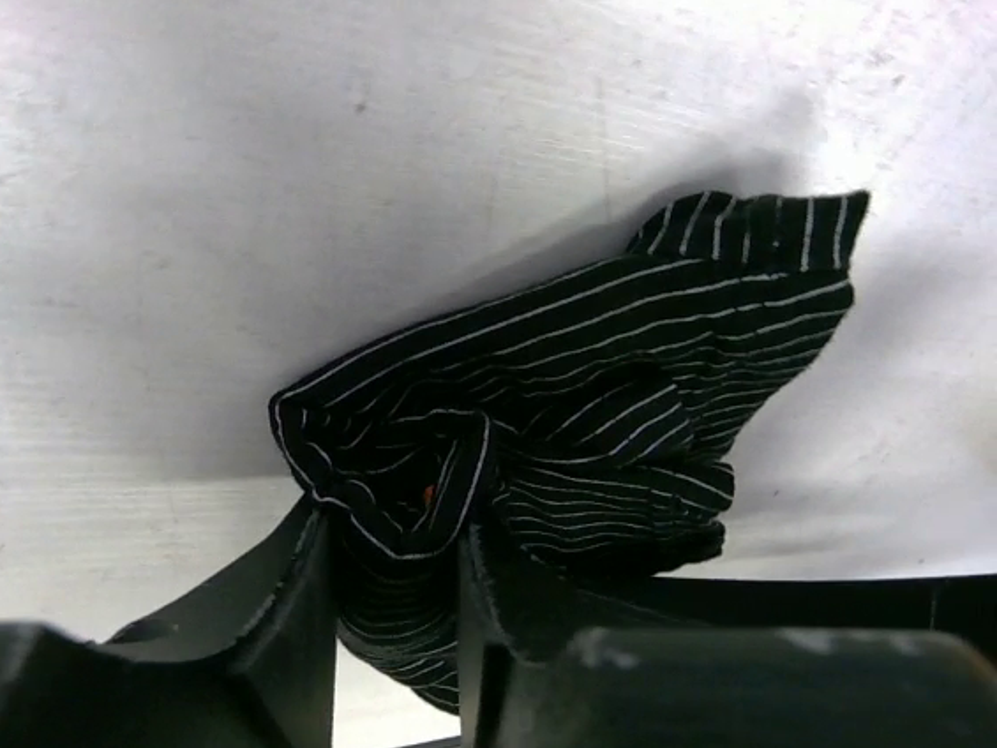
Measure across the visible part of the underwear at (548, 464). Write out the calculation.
True span ~ 11.2 cm
Edges: (338, 562), (836, 331)
Apparent span = sqrt((836 - 338)**2 + (562 - 331)**2) = 549 px
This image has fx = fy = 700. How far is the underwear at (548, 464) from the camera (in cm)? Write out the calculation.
Distance from the camera = focal length * true span / apparent span = 700 * 11.2 / 549 = 14.3 cm
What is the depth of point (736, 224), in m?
0.13
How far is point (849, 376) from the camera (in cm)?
19.9
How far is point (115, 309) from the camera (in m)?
0.11
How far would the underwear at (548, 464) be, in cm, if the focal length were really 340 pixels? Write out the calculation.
Distance from the camera = focal length * true span / apparent span = 340 * 11.2 / 549 = 6.9 cm
